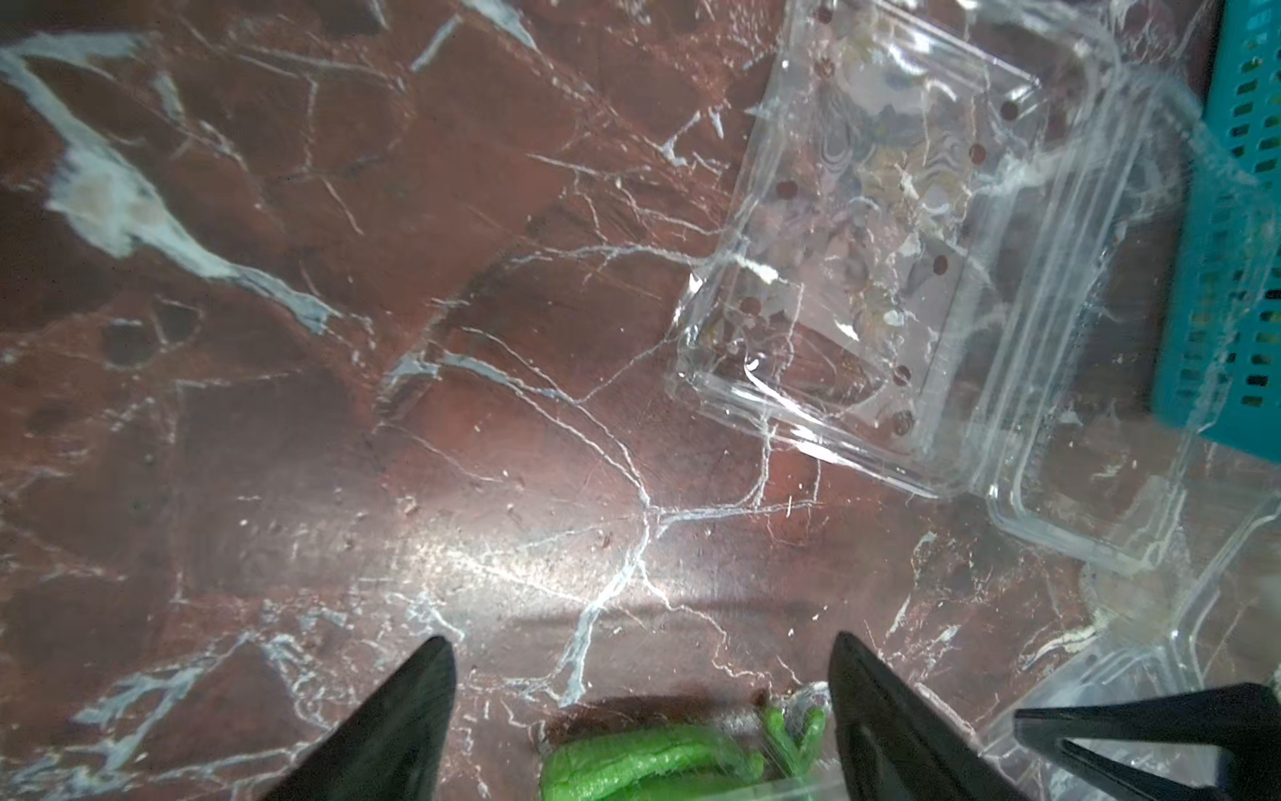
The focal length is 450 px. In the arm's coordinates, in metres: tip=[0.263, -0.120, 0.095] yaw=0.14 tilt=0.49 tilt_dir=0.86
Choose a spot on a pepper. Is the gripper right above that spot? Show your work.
Pepper: at (598, 765)
Where the gripper would land: (559, 510)
Error right in the picture ≈ 0.009 m
Error up in the picture ≈ -0.092 m
Picture right, in the arm's axes = (cos(yaw), sin(yaw)) = (cos(0.14), sin(0.14)) = (0.990, 0.140)
Picture up, in the arm's axes = (-sin(yaw), cos(yaw)) = (-0.140, 0.990)
Move = error right × picture right + error up × picture up = 0.009 × (0.990, 0.140) + (-0.092) × (-0.140, 0.990) = (0.022, -0.090) m
Goal = tip + move = (0.263, -0.120) + (0.022, -0.090) = (0.285, -0.210) m
Length of the move = √(0.022² + (-0.090)²) = 0.093 m
Lined up (within 0.02 m)? 0.093 ≥ 0.02, so no
